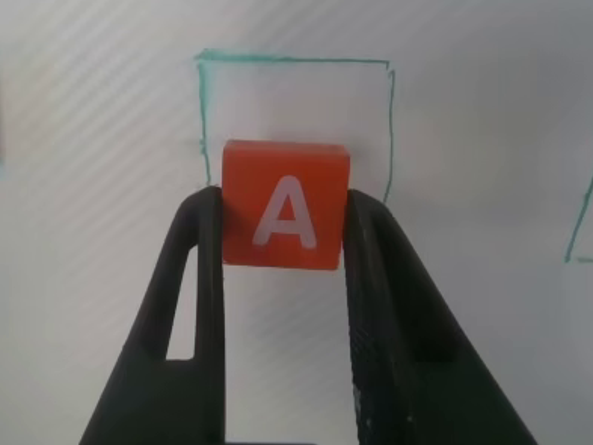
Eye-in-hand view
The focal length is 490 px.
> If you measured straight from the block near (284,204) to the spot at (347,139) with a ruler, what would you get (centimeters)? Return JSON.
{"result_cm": 4.5}
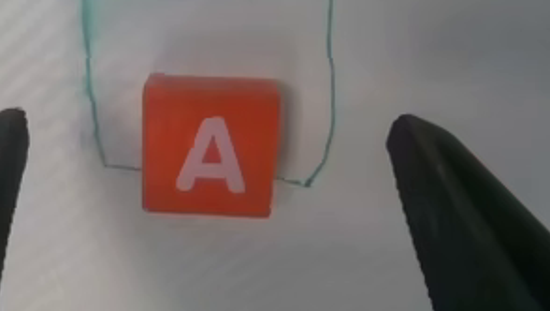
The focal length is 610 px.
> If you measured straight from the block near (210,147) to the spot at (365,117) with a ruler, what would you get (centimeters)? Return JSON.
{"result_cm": 4.0}
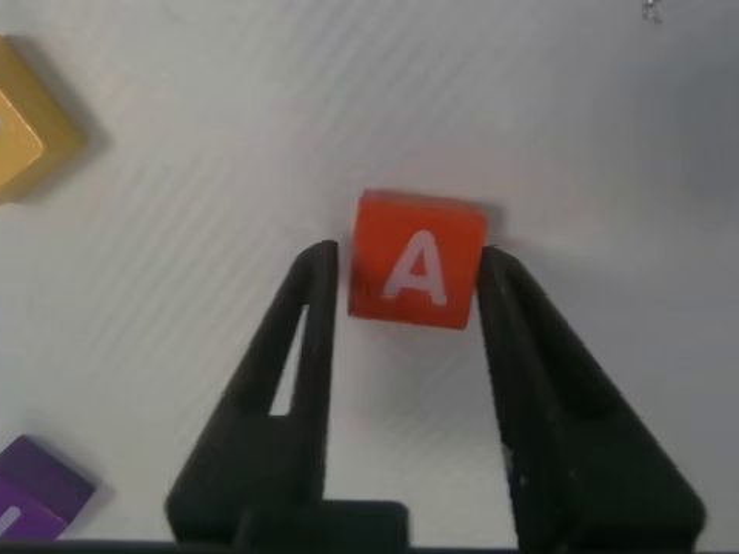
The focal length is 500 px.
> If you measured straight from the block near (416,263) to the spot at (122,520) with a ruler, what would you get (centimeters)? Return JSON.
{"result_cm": 13.9}
